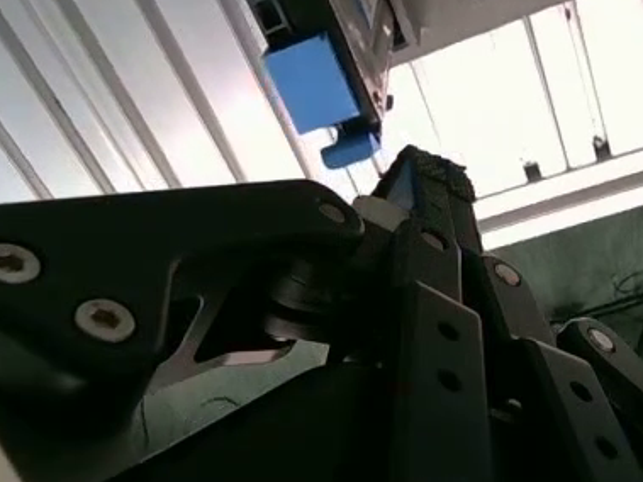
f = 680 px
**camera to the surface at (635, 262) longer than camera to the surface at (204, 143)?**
yes

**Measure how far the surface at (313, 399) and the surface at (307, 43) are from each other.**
5.2 inches

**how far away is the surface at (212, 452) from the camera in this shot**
2.8 inches

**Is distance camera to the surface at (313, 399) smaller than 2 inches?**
no

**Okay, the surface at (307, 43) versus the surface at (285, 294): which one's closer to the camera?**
the surface at (285, 294)

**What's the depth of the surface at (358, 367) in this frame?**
3.5 inches

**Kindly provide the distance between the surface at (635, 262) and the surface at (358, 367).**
55.4 inches

